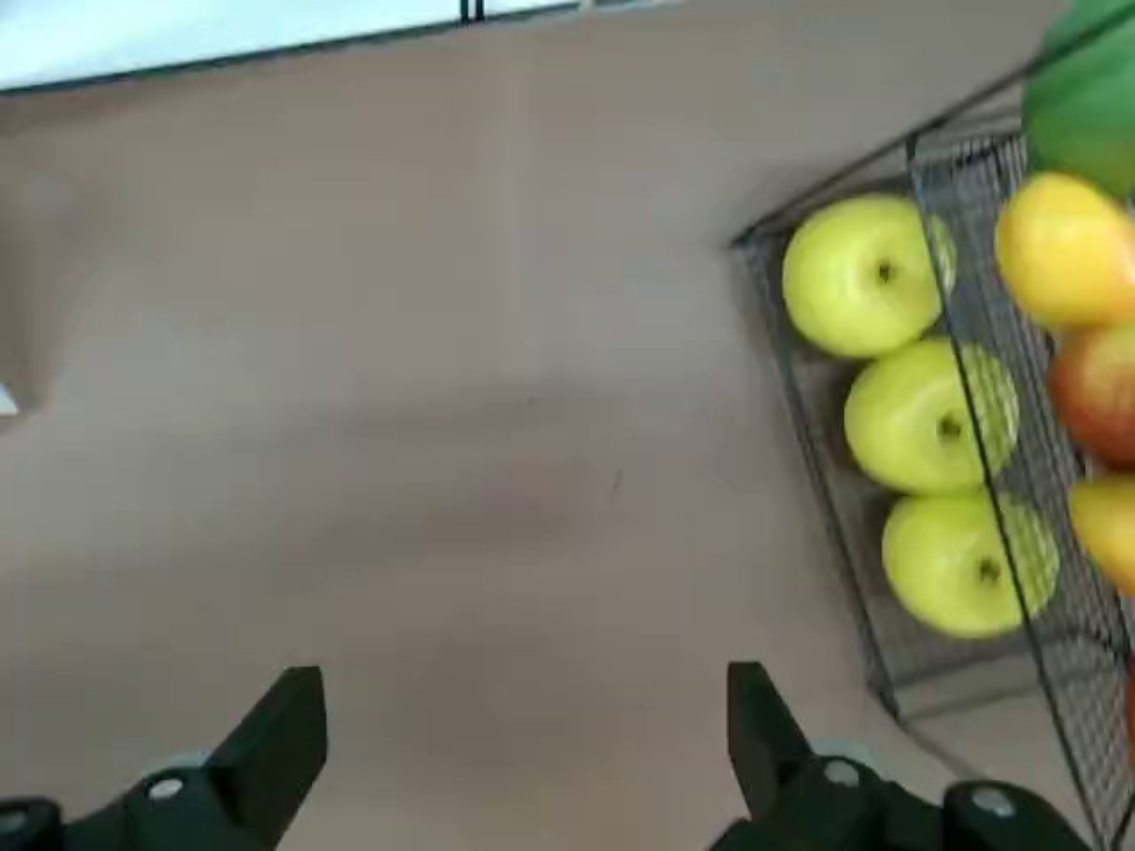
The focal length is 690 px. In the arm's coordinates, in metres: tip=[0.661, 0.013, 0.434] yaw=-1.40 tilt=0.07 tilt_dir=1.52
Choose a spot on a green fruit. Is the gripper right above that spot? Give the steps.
Green fruit: pixel (1082, 98)
Going straight down, the gripper lands at: (597, 443)
Offset right in the image ≈ 0.213 m
Offset up in the image ≈ 0.176 m
Image right, in the arm's axes = (cos(yaw), sin(yaw)) = (cos(-1.40), sin(-1.40)) = (0.170, -0.985)
Image up, in the arm's axes = (-sin(yaw), cos(yaw)) = (0.985, 0.170)
Move = offset right · image right + offset up · image up = 0.213 · (0.170, -0.985) + 0.176 · (0.985, 0.170) = (0.210, -0.180) m
New position = tip + move = (0.661, 0.013) + (0.210, -0.180) = (0.871, -0.167) m
Length of the move = √(0.210² + (-0.180)²) = 0.277 m
Lined up (within 0.02 m)? 0.277 ≥ 0.02, so no
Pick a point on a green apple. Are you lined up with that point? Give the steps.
Green apple: pixel (861, 288)
Going straight down, the gripper lands at: (597, 443)
Offset right in the image ≈ 0.176 m
Offset up in the image ≈ 0.115 m
Image right, in the arm's axes = (cos(yaw), sin(yaw)) = (cos(-1.40), sin(-1.40)) = (0.170, -0.985)
Image up, in the arm's axes = (-sin(yaw), cos(yaw)) = (0.985, 0.170)
Move = offset right · image right + offset up · image up = 0.176 · (0.170, -0.985) + 0.115 · (0.985, 0.170) = (0.143, -0.154) m
New position = tip + move = (0.661, 0.013) + (0.143, -0.154) = (0.804, -0.141) m
Length of the move = √(0.143² + (-0.154)²) = 0.210 m
Lined up (within 0.02 m)? 0.210 ≥ 0.02, so no
